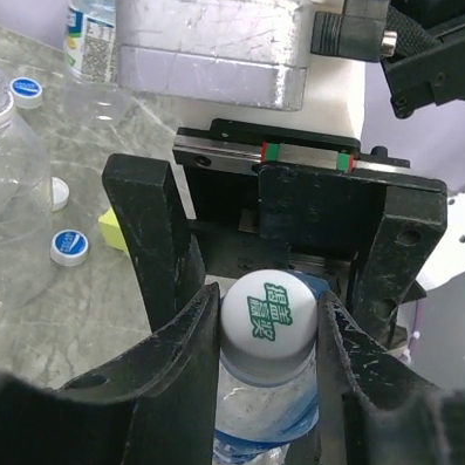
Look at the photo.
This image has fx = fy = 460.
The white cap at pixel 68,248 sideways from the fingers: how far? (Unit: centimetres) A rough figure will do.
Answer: 19 cm to the left
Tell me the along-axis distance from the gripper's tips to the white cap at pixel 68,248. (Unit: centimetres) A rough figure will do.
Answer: 17 cm
